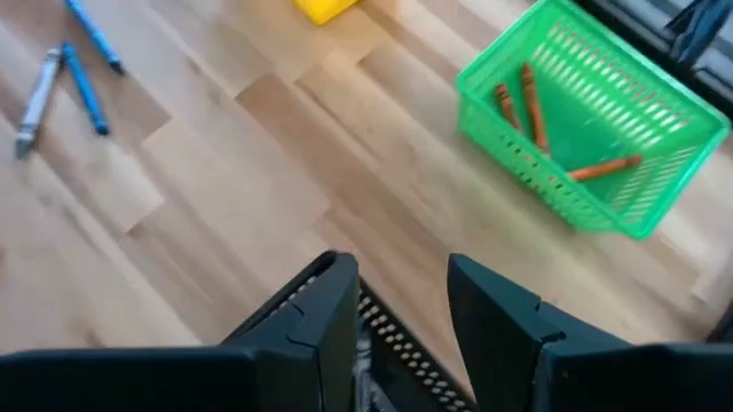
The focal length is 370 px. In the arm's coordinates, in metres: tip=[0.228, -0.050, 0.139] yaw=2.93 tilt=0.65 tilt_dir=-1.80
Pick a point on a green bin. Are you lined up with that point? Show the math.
Green bin: pixel (584, 126)
Going straight down, the gripper lands at: (386, 295)
Gap right in the image ≈ 0.161 m
Gap up in the image ≈ 0.134 m
Image right, in the arm's axes = (cos(yaw), sin(yaw)) = (cos(2.93), sin(2.93)) = (-0.978, 0.210)
Image up, in the arm's axes = (-sin(yaw), cos(yaw)) = (-0.210, -0.978)
Move = gap right × image right + gap up × image up = 0.161 × (-0.978, 0.210) + 0.134 × (-0.210, -0.978) = (-0.186, -0.097) m
Target = tip + move = (0.228, -0.050) + (-0.186, -0.097) = (0.042, -0.147) m
Distance to move = √((-0.186)² + (-0.097)²) = 0.210 m
Lined up (within 0.02 m)? 0.210 ≥ 0.02, so no
